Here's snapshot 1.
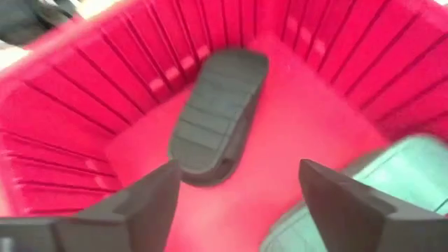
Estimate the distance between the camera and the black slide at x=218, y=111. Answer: 30.7 centimeters
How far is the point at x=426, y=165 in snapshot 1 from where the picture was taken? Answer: 24.9 centimeters
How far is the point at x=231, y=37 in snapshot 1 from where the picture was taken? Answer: 38.4 centimeters
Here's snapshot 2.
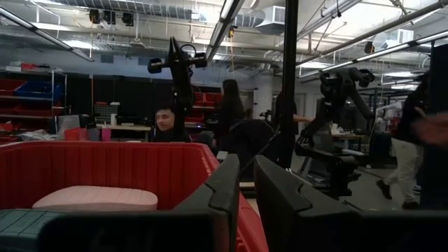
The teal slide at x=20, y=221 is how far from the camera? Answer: 37.6 centimeters
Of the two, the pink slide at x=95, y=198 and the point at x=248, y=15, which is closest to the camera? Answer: the pink slide at x=95, y=198
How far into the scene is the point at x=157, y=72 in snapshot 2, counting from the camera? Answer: 72.7 centimeters
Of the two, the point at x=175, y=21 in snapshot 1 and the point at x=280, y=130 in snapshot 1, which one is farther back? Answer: the point at x=280, y=130 in snapshot 1
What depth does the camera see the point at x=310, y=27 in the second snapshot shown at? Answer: 406.2 centimeters
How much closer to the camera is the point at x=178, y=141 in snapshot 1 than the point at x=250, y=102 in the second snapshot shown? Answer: 530.5 centimeters
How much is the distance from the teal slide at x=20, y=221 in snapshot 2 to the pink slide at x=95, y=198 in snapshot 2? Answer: 14.2 centimeters
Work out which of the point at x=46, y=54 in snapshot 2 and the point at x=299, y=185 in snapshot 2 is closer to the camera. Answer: the point at x=299, y=185 in snapshot 2
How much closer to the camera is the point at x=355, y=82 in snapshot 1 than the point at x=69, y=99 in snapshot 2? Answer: 413.8 centimeters
